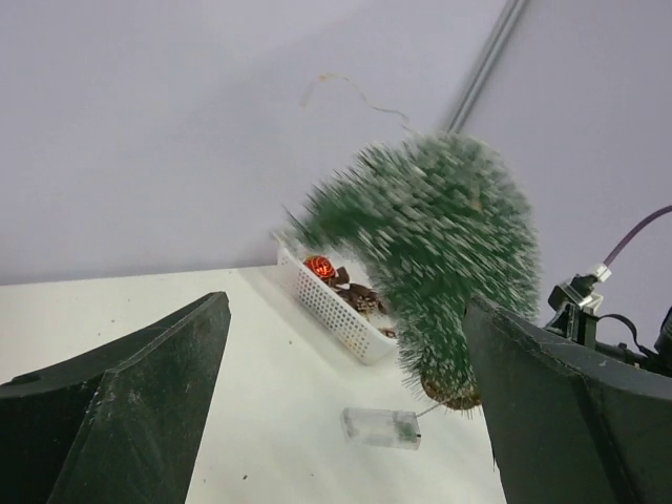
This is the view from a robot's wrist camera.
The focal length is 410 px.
From this vantage point, how far off is pixel (217, 29)?
1: 1052 mm
2: 1892 mm
3: 325 mm
4: 585 mm

4

Which object lies further away from the lens, pixel (222, 228) or pixel (644, 377)?
1: pixel (222, 228)
2: pixel (644, 377)

1

Determine whether pixel (417, 336) is positioned farther from the camera than pixel (480, 137).
1: Yes
2: No

2

